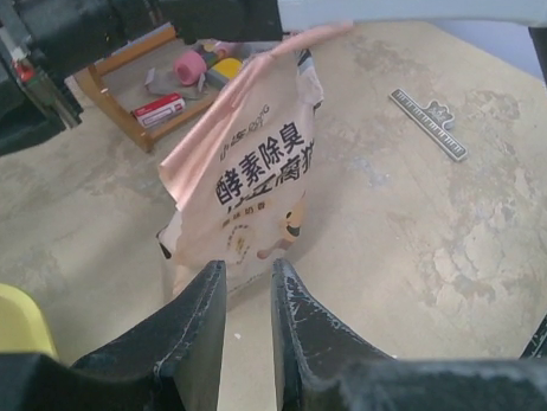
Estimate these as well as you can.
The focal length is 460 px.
depth at point column 19, row 383: 3 cm
direct distance point column 307, row 326–point column 378, row 66: 71 cm
point column 43, row 328 range from camera: 40 cm
point column 307, row 326 camera depth: 9 cm
dist point column 476, row 160 to point column 19, row 383: 68 cm
